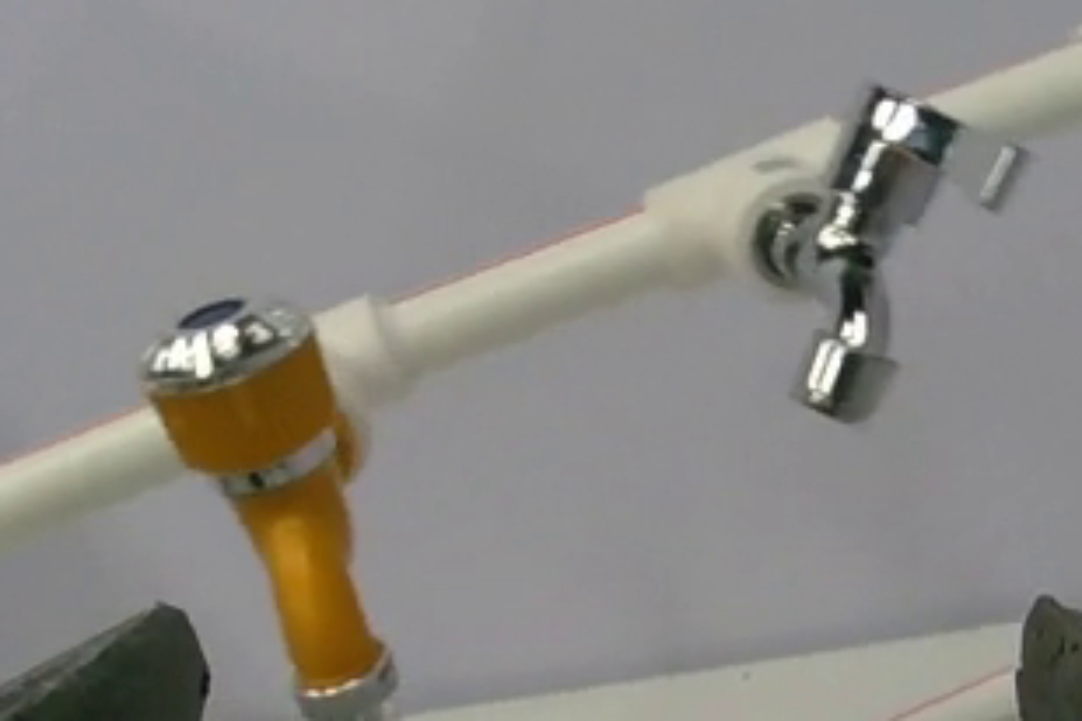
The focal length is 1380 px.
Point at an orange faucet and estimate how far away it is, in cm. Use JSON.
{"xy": [302, 530], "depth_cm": 31.0}
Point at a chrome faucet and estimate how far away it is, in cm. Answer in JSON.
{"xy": [849, 250], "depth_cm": 35.0}
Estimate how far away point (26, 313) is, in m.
0.89
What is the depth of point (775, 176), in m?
0.39
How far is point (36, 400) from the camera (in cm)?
91.8
